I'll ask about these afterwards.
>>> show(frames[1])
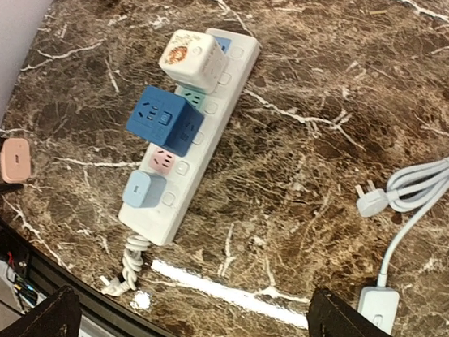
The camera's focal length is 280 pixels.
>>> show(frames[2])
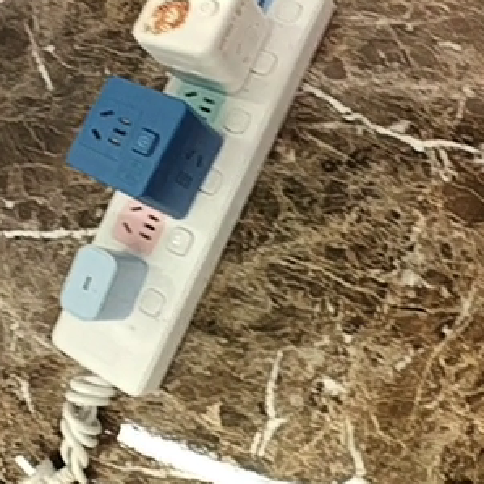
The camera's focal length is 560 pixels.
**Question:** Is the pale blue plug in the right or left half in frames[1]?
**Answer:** left

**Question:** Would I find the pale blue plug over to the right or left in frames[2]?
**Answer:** left

